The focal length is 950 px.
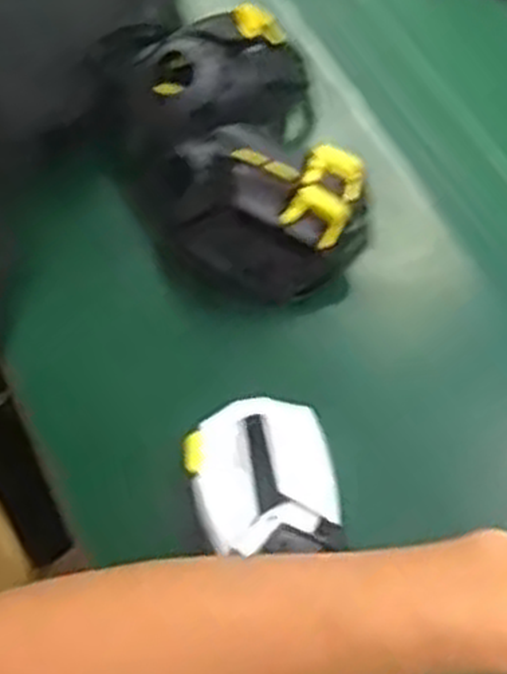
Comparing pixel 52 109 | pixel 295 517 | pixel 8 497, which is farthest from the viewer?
pixel 8 497

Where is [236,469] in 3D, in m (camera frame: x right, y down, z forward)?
(-0.007, 0.062, 0.458)

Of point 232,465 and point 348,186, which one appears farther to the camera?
point 348,186

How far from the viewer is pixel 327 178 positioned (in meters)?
0.54

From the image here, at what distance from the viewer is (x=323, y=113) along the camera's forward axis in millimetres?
587

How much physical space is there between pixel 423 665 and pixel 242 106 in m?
0.33

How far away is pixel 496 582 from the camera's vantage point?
13.38 inches

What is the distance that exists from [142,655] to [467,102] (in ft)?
1.44

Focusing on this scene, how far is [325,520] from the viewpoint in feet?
1.45

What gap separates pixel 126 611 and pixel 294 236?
21.5cm

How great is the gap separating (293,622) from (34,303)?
0.908 feet

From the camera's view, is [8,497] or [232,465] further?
[8,497]

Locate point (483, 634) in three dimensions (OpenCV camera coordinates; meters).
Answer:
(0.080, 0.102, 0.331)

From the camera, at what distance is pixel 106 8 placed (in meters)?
0.57

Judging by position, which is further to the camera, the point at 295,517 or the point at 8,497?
the point at 8,497

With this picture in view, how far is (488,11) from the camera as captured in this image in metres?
0.63

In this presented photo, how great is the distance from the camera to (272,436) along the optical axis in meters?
0.47

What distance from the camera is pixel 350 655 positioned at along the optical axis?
1.146 ft

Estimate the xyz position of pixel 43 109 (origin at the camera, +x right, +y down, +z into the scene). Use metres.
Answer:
(-0.120, -0.132, 0.552)

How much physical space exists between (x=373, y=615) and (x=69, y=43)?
37.5cm

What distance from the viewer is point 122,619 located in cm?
37.3

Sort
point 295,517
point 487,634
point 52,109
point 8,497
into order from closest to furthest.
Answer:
point 487,634 < point 295,517 < point 52,109 < point 8,497
